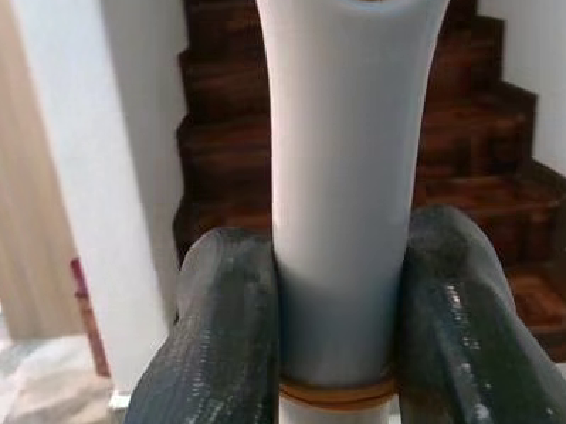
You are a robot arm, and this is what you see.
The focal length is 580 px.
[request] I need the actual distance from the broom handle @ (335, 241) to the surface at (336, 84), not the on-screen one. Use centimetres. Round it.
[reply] 2 cm
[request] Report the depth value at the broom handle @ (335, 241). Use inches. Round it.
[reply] 3 in
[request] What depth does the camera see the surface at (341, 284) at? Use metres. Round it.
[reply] 0.08 m
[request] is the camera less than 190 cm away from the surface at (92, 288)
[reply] Yes
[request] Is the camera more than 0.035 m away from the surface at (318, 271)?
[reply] Yes
